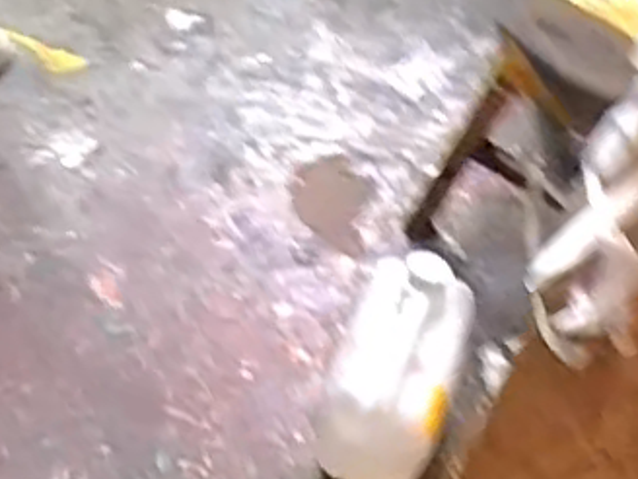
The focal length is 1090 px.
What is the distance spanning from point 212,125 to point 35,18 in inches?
12.01

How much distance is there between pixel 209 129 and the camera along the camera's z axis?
1491 mm

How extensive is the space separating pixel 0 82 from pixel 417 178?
0.59 metres

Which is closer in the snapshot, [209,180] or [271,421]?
[271,421]

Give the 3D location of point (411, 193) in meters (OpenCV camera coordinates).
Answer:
(0.121, -0.060, 1.459)

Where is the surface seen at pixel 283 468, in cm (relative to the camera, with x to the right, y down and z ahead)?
(-4.2, 26.7, 127.4)

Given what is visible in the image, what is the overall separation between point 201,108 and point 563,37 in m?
0.53

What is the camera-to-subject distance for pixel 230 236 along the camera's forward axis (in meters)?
1.41

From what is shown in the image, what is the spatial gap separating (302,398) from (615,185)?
2.676 feet

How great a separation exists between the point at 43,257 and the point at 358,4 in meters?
0.62

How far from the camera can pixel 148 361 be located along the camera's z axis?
4.383 feet

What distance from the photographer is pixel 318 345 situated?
1.37 metres

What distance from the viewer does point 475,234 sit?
142.4 centimetres

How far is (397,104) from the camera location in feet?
5.15

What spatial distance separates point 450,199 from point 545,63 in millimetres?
264

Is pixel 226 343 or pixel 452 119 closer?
pixel 226 343

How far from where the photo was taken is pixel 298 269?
1.41m

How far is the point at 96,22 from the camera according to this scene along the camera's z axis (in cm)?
156.2

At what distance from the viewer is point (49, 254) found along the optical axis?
1398 mm

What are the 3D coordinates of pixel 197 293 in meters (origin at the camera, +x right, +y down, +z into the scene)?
(-0.154, 0.068, 1.372)

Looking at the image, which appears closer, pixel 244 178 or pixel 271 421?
pixel 271 421
